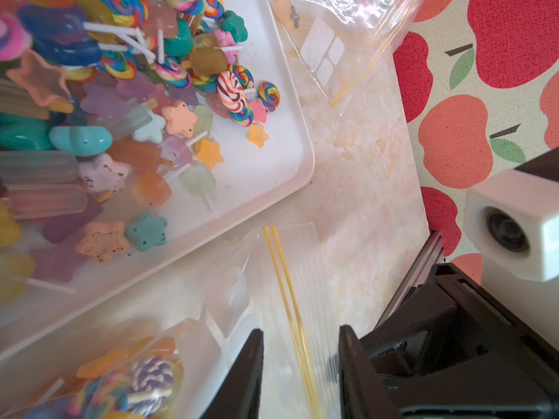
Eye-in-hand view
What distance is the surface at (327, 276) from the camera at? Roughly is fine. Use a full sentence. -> Looking through the camera, the surface at (327, 276) is about 28 centimetres away.
